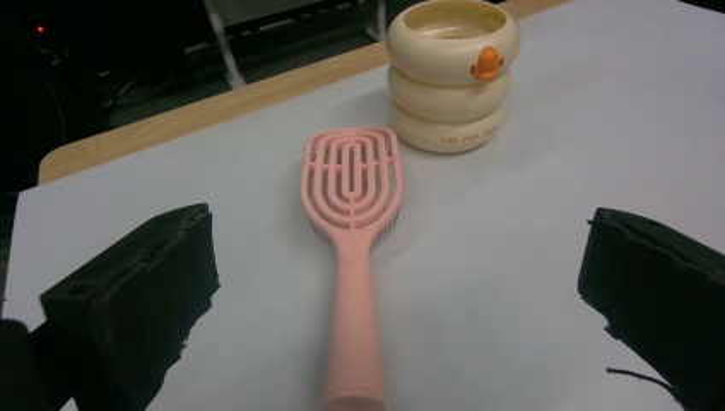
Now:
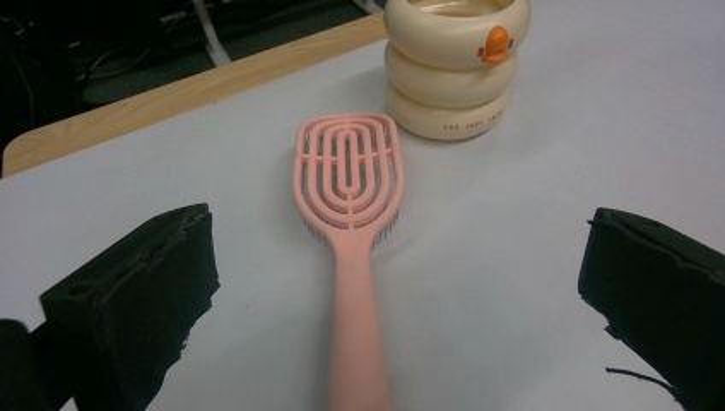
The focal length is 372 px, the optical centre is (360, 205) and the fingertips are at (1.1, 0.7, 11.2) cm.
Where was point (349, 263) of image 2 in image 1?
[349, 261]
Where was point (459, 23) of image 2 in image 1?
[453, 44]
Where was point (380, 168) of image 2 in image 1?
[381, 175]
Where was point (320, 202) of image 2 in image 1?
[325, 205]
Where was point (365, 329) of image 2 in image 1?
[361, 323]
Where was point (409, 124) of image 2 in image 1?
[410, 138]
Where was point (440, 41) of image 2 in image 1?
[436, 61]
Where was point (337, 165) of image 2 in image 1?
[341, 172]
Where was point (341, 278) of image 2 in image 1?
[341, 274]
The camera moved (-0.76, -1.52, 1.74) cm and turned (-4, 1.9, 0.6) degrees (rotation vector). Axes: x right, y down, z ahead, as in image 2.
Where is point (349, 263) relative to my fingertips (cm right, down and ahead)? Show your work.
Match in image 1: (349, 261)
Lens distortion: small
Without the rotation = (349, 261) rotated by (4, -1.9, -0.6) degrees = (337, 235)
Parallax in y = 235 - 263 = -28 px
Pixels from centre = 235 - 205 = 30 px
Depth = (focal length * move down - pixels from centre * move ahead) / parallax = (372 * (-1.52) - 30 * 1.74) / (-28) = (-565.44 - 52.2) / (-28) = -617.64 / (-28) = 22.1 cm
Right of the camera = (x - centre x) * depth / focal length = (349 - 360) * 22.1 / 372 = -0.7 cm
Down from the camera = (y - centre y) * depth / focal length = (263 - 205) * 22.1 / 372 = 3.4 cm
From the fingertips = (right, down, depth) - fingertips = (-0.7, 3.4, 22.1) - (1.1, 0.7, 11.2) = (-1.8, 2.7, 10.9) cm
Is that point where the fingertips would close? no
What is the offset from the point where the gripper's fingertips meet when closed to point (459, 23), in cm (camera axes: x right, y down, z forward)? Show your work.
Match in image 1: (453, 44)
Lens distortion: small
Without the rotation = (453, 44) rotated by (4, -1.9, -0.6) degrees = (441, 13)
Parallax in x = 441 - 459 = -18 px
Pixels from centre = 441 - 360 = 81 px
Depth = (focal length * move right - pixels from centre * move ahead) / parallax = (372 * (-0.76) - 81 * 1.74) / (-18) = (-282.72 - 140.94) / (-18) = -423.66 / (-18) = 23.5 cm
Right of the camera ~ 6.3 cm
Down from the camera ~ -11.7 cm
From the fingertips = (right, down, depth) - fingertips = (6.3, -11.7, 23.5) - (1.1, 0.7, 11.2) = (5.2, -12.4, 12.3) cm
Is that point where the fingertips would close? no
